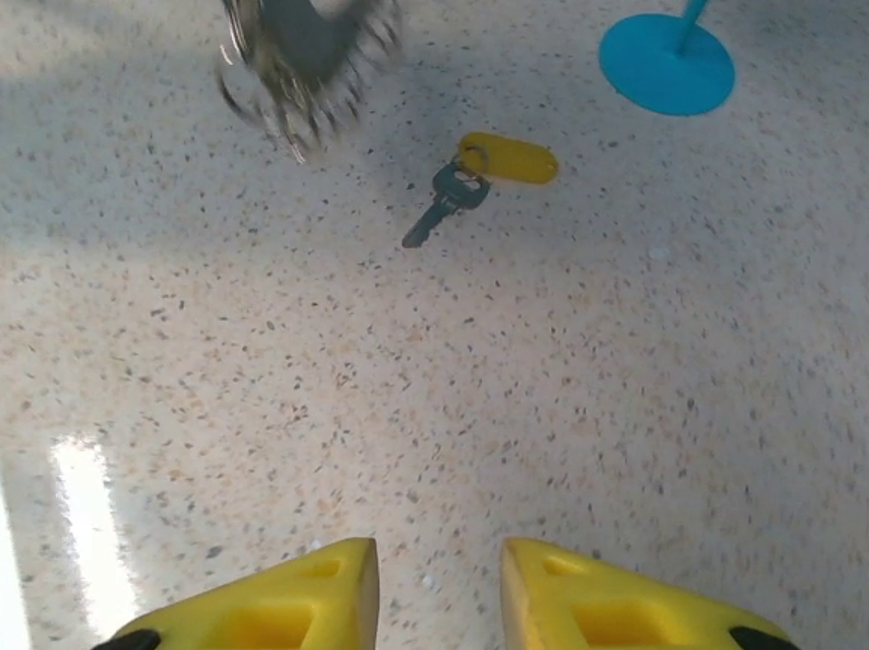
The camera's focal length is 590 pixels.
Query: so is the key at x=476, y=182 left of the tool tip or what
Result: no
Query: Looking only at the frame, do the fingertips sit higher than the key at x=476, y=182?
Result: no
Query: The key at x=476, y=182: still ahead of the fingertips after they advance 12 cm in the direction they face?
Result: yes
